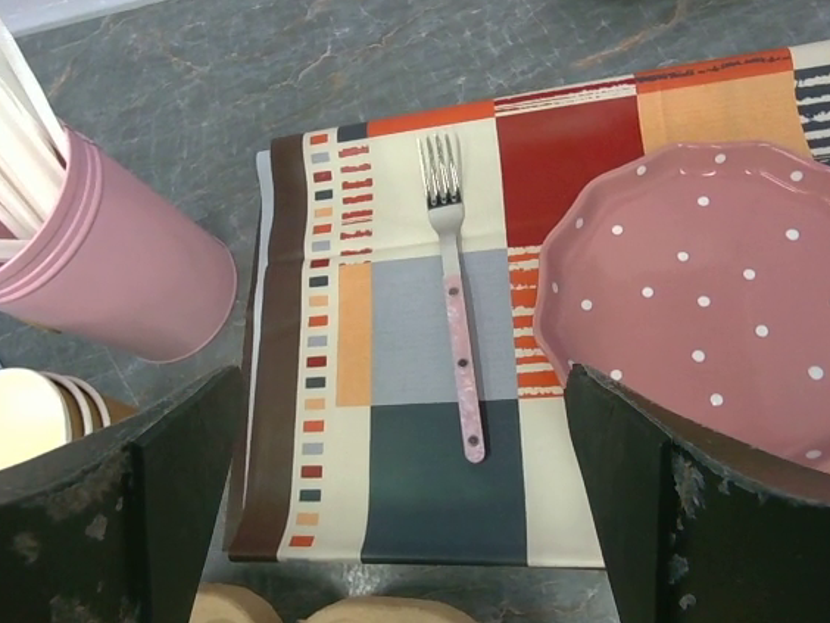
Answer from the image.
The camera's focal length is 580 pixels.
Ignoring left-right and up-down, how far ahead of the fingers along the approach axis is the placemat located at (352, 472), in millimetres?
Roughly 68mm ahead of the tips.
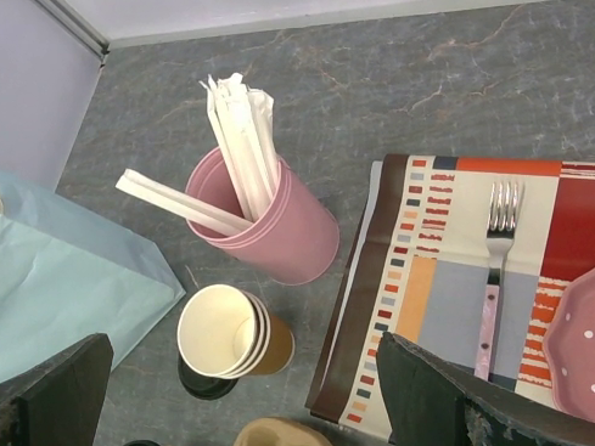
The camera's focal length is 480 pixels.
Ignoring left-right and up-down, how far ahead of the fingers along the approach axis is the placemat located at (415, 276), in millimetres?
Roughly 238mm ahead of the tips.
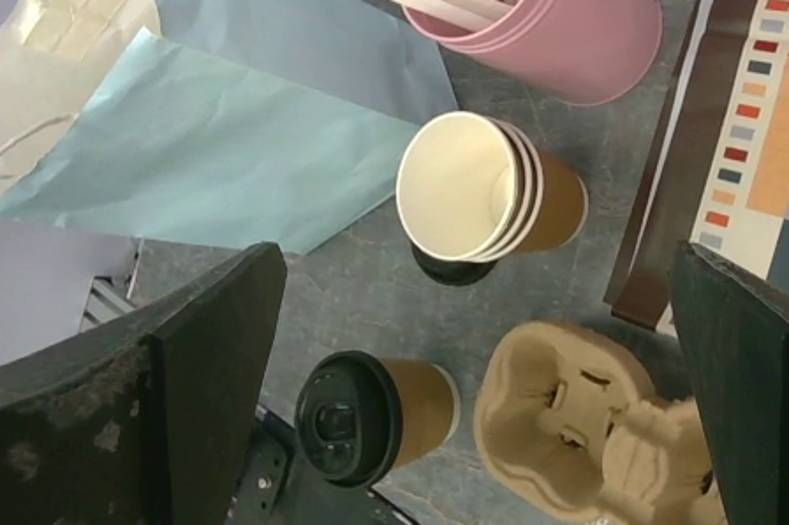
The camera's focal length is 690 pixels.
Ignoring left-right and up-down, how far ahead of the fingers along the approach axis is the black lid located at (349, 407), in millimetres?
Roughly 87mm ahead of the tips.
